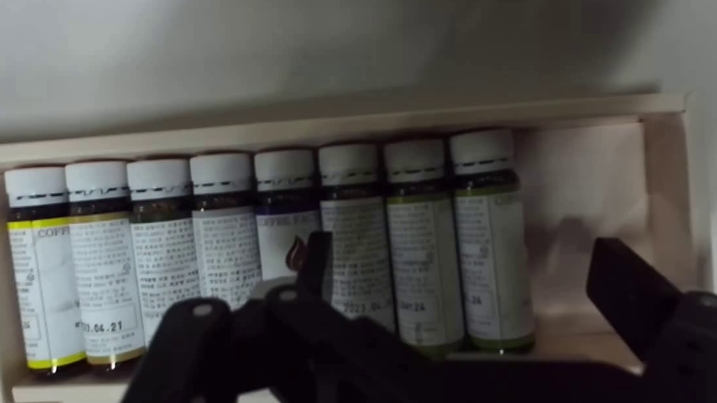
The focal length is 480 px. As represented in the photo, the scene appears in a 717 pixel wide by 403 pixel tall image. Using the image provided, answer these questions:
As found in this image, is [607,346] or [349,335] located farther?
[607,346]

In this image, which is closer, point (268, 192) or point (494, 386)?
point (494, 386)

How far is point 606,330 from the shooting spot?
0.18 meters

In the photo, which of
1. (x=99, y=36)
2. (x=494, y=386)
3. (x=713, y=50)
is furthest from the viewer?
(x=99, y=36)

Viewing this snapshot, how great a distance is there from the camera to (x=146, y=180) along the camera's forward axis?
0.582ft

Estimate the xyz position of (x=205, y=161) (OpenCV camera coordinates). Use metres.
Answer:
(-0.055, -0.015, 0.175)

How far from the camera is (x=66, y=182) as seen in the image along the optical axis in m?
0.18

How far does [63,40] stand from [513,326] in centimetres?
20.5

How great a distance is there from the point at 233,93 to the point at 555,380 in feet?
0.50

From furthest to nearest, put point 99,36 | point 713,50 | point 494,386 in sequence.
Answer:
point 99,36, point 713,50, point 494,386

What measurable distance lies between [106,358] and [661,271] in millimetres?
208

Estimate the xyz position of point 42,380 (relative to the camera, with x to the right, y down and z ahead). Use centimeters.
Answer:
(-12.0, 6.8, 18.8)

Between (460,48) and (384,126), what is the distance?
4.6 centimetres

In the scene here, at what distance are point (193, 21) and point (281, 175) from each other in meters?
0.07

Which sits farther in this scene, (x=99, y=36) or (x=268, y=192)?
(x=99, y=36)

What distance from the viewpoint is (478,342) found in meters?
0.17

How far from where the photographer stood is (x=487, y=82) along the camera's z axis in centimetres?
17.9

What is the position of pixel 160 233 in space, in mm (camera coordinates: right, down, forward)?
(-72, 12, 177)

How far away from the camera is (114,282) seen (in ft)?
0.60

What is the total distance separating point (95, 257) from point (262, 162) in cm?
7.2

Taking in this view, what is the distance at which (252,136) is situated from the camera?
17.1 cm

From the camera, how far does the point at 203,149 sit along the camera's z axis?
17.8cm

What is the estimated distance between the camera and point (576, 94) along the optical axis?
0.576 ft
